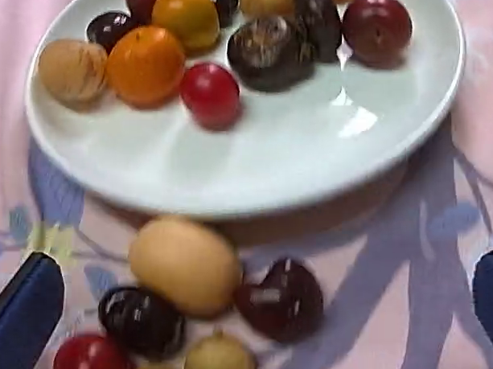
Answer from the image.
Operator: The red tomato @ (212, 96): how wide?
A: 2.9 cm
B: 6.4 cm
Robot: A
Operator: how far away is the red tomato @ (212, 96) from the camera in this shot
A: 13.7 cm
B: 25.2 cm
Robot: B
